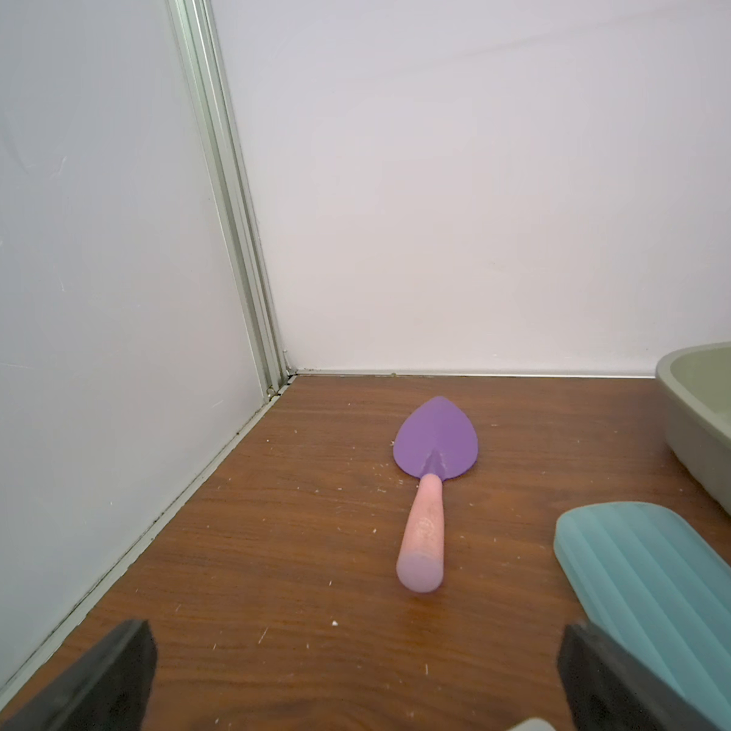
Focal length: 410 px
**Question:** If the frame stays fixed, which way must the picture move to put the blue case at (x=657, y=589) in the centre, right or left?
(A) right
(B) left
**Answer:** (B)

**Question:** Suppose the planner flips the frame vertically. Which side, left or right, holds the blue case at (x=657, y=589)?
(A) right
(B) left
**Answer:** (A)

